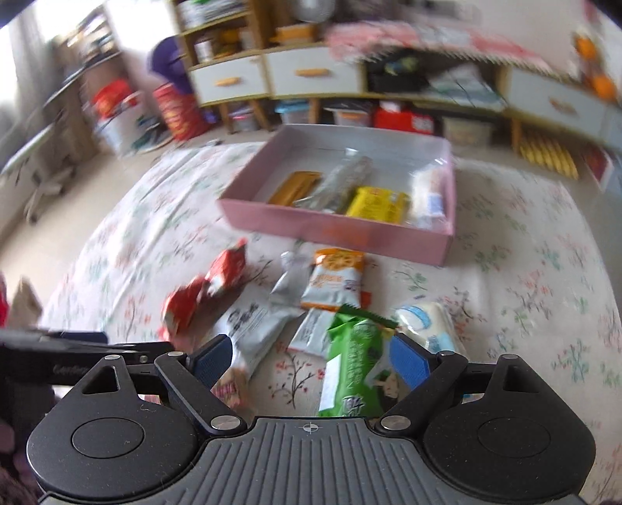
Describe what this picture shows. A black gripper with blue tips reaches over a table with a floral cloth, where assorted packets lie in front of a pink box holding a few more, with drawers and shelves in the background.
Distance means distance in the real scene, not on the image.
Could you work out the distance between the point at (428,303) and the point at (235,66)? 115.6 centimetres.
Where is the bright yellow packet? In the pink box
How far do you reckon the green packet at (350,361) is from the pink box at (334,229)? 13.8 centimetres.
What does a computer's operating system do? It manages the computer's hardware and lets other programs run on it.
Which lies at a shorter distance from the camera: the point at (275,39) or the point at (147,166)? The point at (275,39).
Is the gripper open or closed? The gripper is open.
